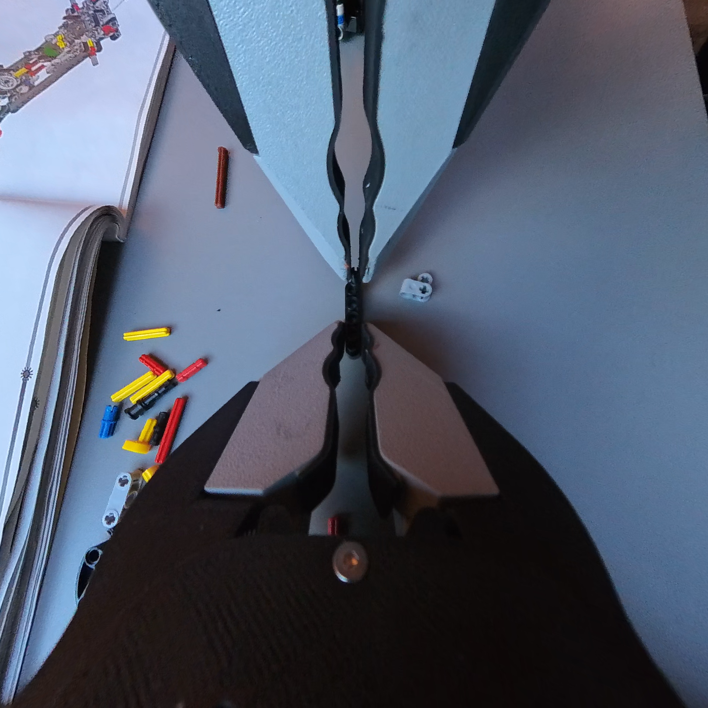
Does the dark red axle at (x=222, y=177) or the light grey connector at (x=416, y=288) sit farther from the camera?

the dark red axle

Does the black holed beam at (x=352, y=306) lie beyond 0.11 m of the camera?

yes

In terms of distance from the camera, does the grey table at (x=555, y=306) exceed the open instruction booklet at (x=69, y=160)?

no

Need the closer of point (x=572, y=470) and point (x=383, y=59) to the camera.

point (x=383, y=59)

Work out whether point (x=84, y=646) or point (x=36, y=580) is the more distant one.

point (x=36, y=580)

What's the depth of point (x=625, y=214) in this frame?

0.160 m

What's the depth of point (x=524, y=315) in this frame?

0.151 m

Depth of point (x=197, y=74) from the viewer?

0.072 m

